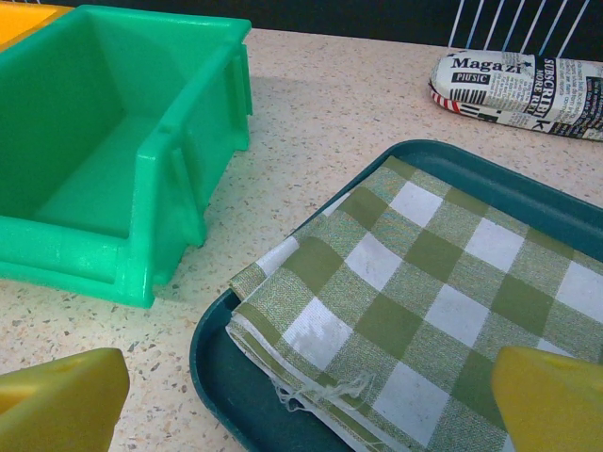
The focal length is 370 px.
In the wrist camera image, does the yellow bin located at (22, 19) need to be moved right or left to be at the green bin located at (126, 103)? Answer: right
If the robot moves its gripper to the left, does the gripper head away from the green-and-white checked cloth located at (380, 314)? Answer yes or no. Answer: yes
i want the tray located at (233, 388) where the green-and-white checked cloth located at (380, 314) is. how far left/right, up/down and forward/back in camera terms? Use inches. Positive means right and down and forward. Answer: 2.6, -1.1, 0.8
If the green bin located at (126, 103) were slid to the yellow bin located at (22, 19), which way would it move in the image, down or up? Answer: up
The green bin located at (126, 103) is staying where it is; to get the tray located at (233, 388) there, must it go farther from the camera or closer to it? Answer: farther
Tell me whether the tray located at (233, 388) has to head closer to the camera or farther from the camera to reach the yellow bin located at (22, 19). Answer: farther
